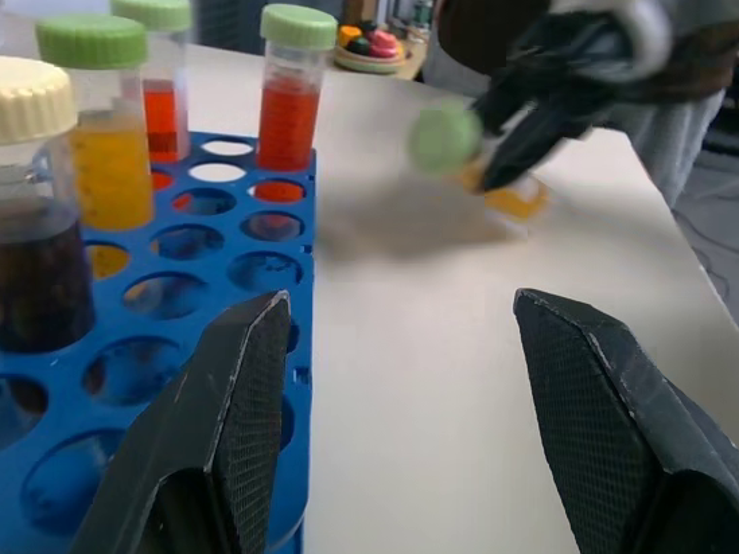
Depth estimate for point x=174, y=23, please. Roughly 9.3 inches from the viewpoint.
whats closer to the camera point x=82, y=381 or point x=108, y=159 point x=82, y=381
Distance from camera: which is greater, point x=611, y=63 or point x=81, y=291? Probably point x=611, y=63.
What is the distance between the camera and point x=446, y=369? The depth is 9.2 inches.
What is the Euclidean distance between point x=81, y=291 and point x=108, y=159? I'd say 2.6 inches.
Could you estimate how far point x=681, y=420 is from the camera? It's about 2.5 inches away.
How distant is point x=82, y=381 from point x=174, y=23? Roughly 6.7 inches.
